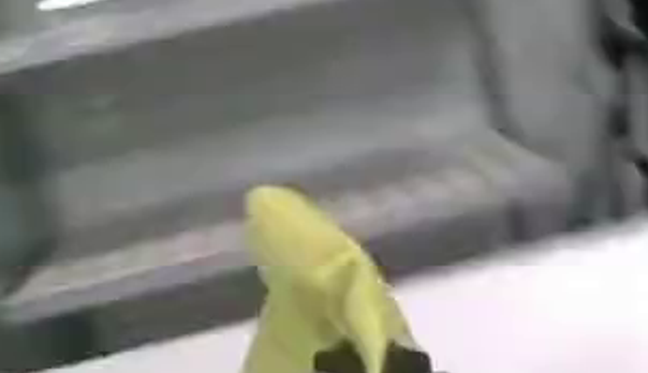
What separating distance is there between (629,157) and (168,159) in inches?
35.43

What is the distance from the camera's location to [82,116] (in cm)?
137.7

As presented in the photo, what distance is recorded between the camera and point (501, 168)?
1.195 meters

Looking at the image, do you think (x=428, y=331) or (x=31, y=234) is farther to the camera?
(x=31, y=234)

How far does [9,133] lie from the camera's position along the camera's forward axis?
1.321 m

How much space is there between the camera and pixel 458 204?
3.571ft

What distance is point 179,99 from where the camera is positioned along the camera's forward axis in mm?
1389

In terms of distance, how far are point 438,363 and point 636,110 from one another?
97.2 centimetres

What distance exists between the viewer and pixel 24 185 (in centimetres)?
133.6

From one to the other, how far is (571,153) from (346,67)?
0.496 m

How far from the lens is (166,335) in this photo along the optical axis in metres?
1.434

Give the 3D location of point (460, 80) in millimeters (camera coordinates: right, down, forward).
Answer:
(277, -215, 1440)

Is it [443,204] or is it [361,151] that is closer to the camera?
[443,204]

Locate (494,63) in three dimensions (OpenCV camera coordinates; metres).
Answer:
(0.329, -0.238, 1.365)

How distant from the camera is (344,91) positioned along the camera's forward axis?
1420 mm

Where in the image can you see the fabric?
[316, 294]

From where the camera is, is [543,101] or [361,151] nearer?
[543,101]

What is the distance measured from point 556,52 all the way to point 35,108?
3.146 ft
